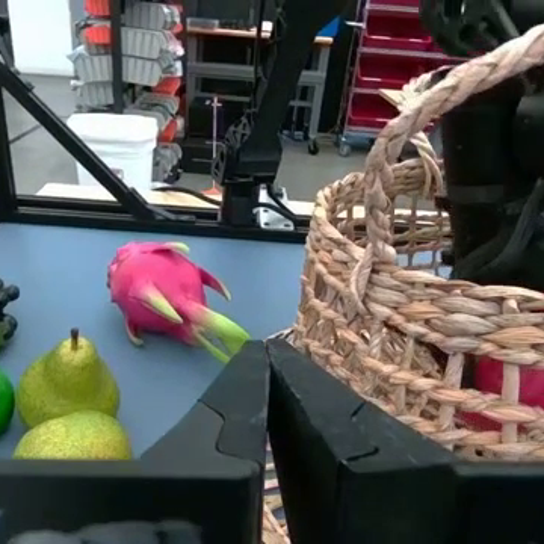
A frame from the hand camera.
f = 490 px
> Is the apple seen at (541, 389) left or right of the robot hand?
Right
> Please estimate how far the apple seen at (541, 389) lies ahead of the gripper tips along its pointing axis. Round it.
3 in
